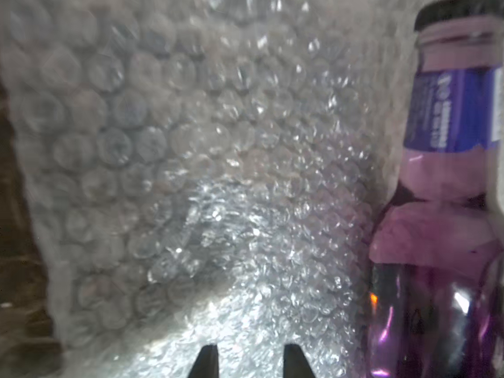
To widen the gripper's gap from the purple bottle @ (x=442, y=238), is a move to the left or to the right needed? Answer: left
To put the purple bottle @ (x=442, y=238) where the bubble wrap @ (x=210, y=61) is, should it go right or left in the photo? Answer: left
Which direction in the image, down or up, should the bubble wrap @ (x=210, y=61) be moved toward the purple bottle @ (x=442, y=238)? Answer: down
